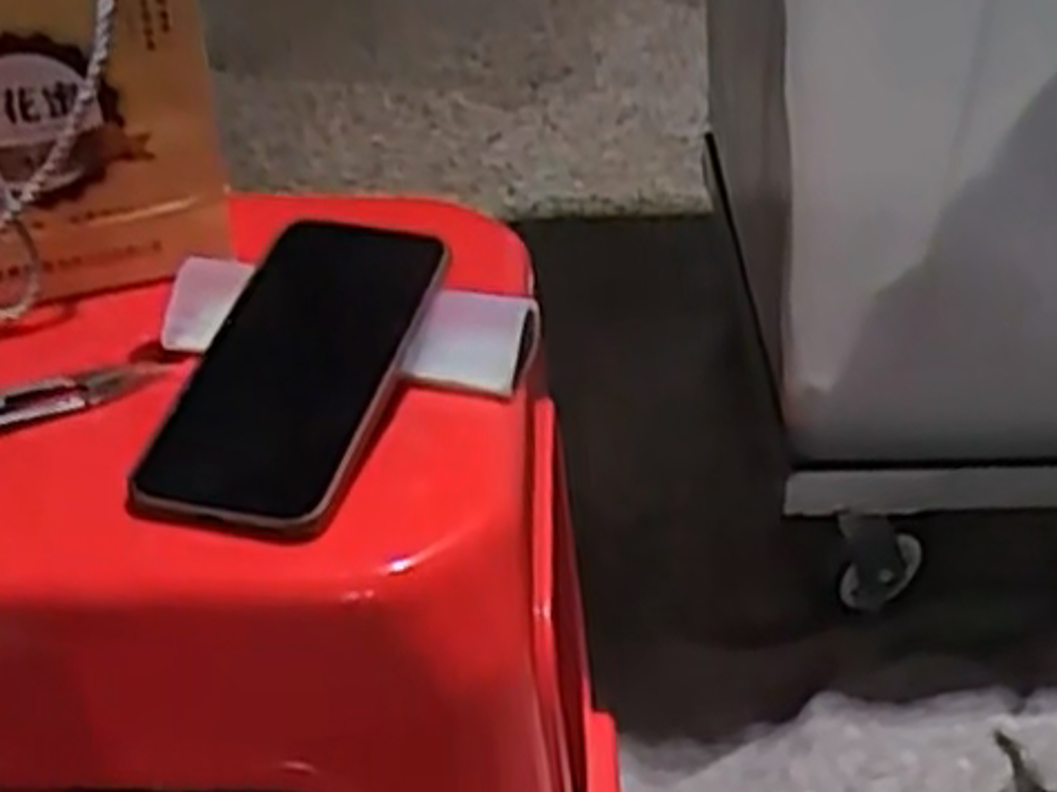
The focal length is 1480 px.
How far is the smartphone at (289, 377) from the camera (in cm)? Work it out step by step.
Opposite edges: (383, 227), (215, 528)
Physical span across the view ≈ 13.5 cm
Apparent span = √((383 − 215)² + (528 − 227)²) = 345 px
Depth = focal length × physical span ÷ apparent span = 1480 × 13.5 ÷ 345 = 57.9 cm
